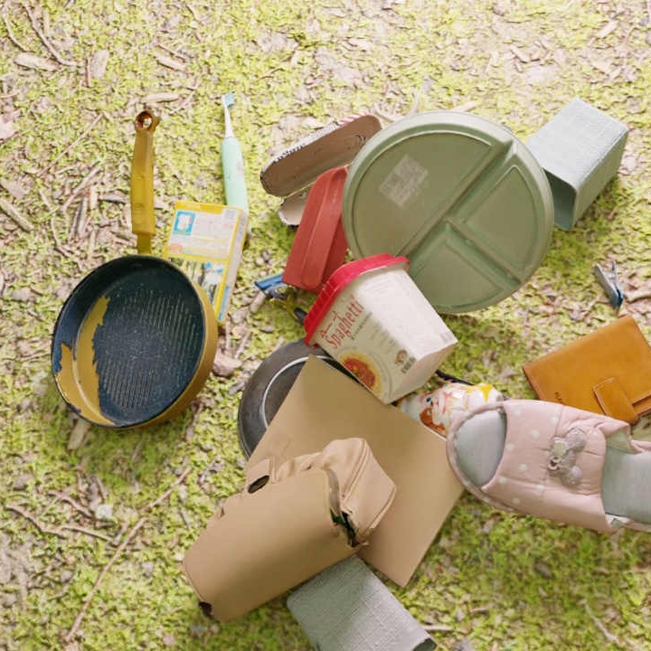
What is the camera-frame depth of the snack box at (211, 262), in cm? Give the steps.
Edges: (244, 211), (218, 322)
Physical size across the view ~ 13.4 cm
Apparent size = sqrt((244 - 218)**2 + (322 - 211)**2) = 114 px
Focal length ~ 830 px
Distance from the camera = focal length * physical size / apparent size = 830 * 13.4 / 114 = 97.6 cm
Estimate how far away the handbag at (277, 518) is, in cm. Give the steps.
Edges: (186, 577), (382, 467)
Physical size across the view ~ 21.1 cm
Apparent size = sqrt((382 - 186)**2 + (577 - 467)**2) = 225 px
Distance from the camera = focal length * physical size / apparent size = 830 * 21.1 / 225 = 77.8 cm
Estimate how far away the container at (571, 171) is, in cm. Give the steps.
Edges: (628, 130), (554, 220)
Physical size across the view ~ 13.4 cm
Apparent size = sqrt((628 - 554)**2 + (220 - 130)**2) = 117 px
Distance from the camera = focal length * physical size / apparent size = 830 * 13.4 / 117 = 95.1 cm
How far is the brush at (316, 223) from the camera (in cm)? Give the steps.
Edges: (345, 166), (306, 290)
Physical size across the view ~ 14.7 cm
Apparent size = sqrt((345 - 306)**2 + (290 - 166)**2) = 130 px
Distance from the camera = focal length * physical size / apparent size = 830 * 14.7 / 130 = 93.9 cm
